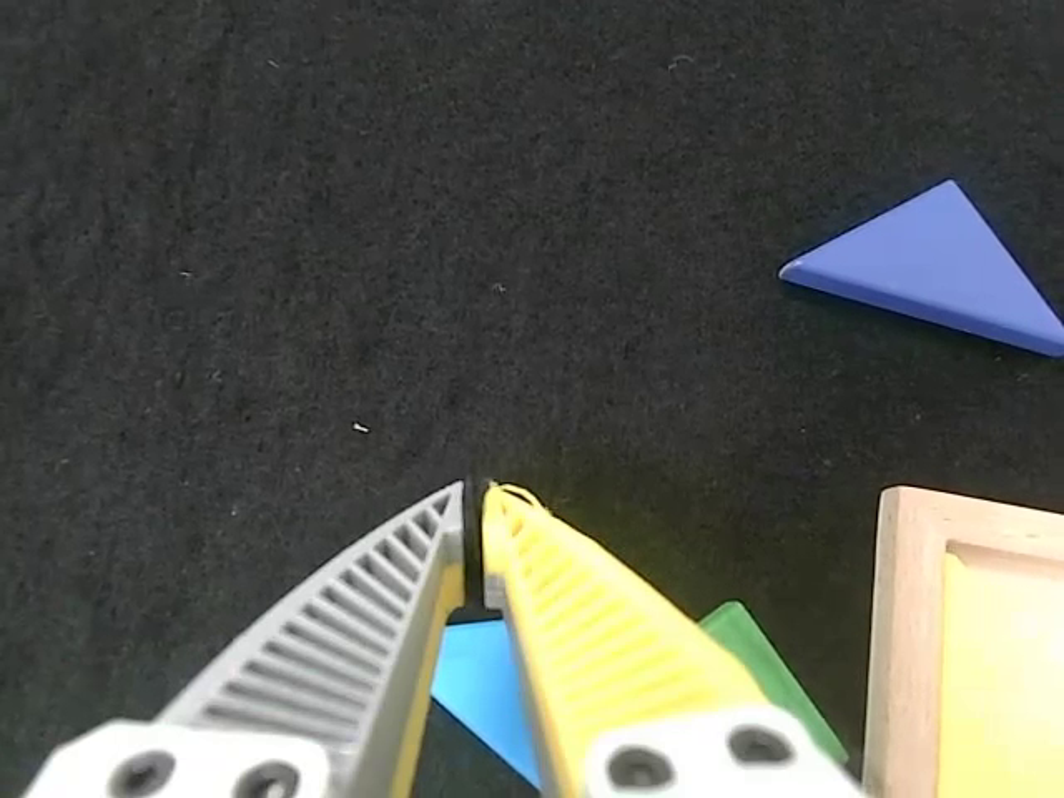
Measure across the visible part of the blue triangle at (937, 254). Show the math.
True size ≈ 3.2 cm
Opposite edges: (919, 320), (957, 186)
Size in the image = √((957 - 919)² + (320 - 186)²) = 139 px
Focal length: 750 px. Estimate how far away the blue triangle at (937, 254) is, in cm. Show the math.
Depth = focal length × true size / size in the image = 750 × 3.2 / 139 = 17.3 cm
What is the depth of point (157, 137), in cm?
18.2
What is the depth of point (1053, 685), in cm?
15.3
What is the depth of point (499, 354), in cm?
17.0
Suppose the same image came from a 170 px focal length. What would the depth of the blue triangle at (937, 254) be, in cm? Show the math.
Depth = focal length × true size / size in the image = 170 × 3.2 / 139 = 3.9 cm
